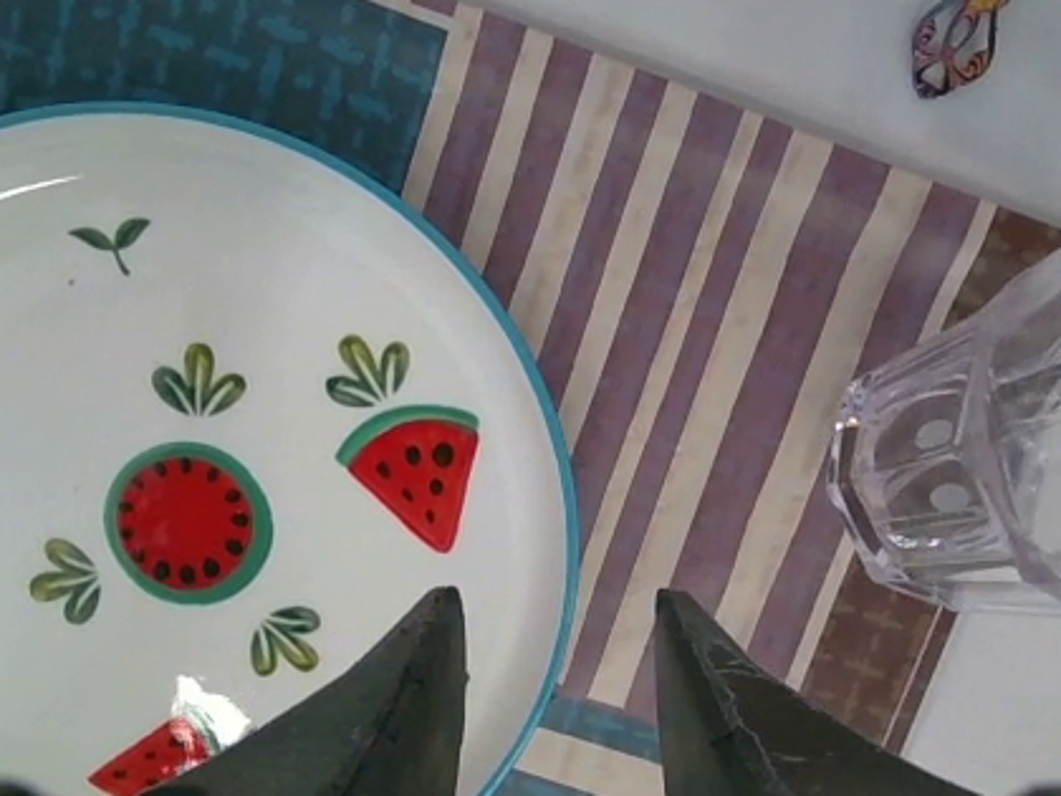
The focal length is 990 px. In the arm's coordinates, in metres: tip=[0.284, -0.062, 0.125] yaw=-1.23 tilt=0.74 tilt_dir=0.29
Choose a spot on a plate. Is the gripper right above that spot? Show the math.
Plate: pixel (140, 410)
Spot straight below the gripper: (542, 516)
Error right in the image ≈ -0.099 m
Error up in the image ≈ 0.028 m
Image right, in the arm's axes = (cos(yaw), sin(yaw)) = (cos(-1.23), sin(-1.23)) = (0.334, -0.942)
Image up, in the arm's axes = (-sin(yaw), cos(yaw)) = (0.942, 0.334)
Move = error right * image right + error up * image up = -0.099 * (0.334, -0.942) + 0.028 * (0.942, 0.334) = (-0.007, 0.103) m
Target = tip + move = (0.284, -0.062) + (-0.007, 0.103) = (0.277, 0.041) m
Distance to move = sqrt((-0.007)^2 + 0.103^2) = 0.103 m
Lined up (within 0.02 m)? 0.103 >= 0.02, so no
